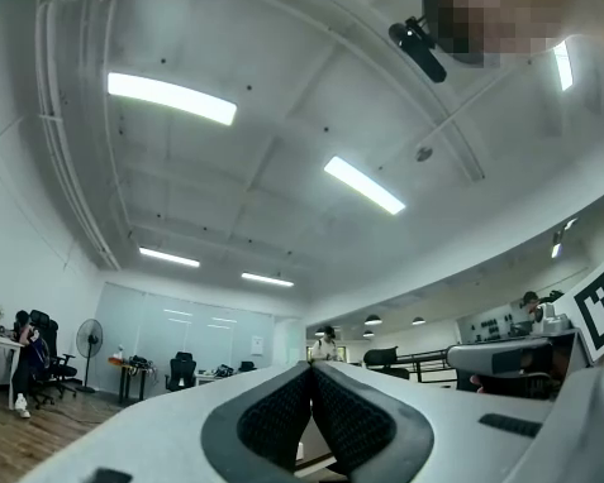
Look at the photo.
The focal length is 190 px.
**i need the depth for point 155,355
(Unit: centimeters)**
approximately 307.9cm

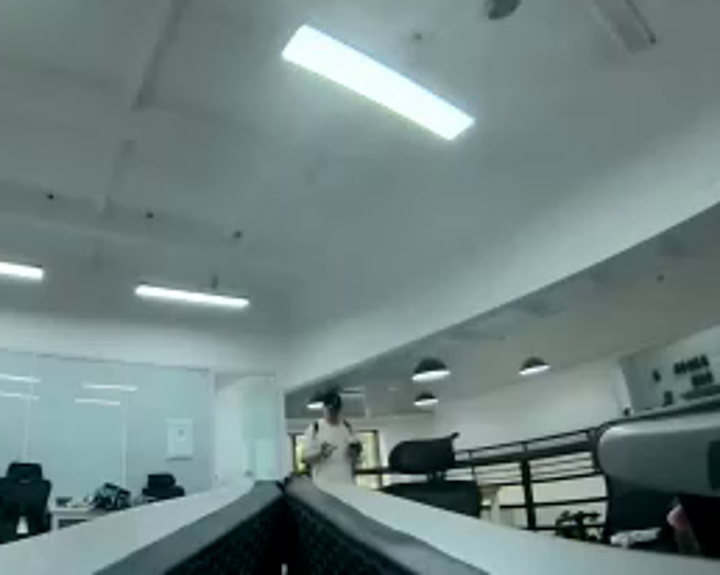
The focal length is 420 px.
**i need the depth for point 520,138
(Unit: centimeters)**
approximately 348.9cm

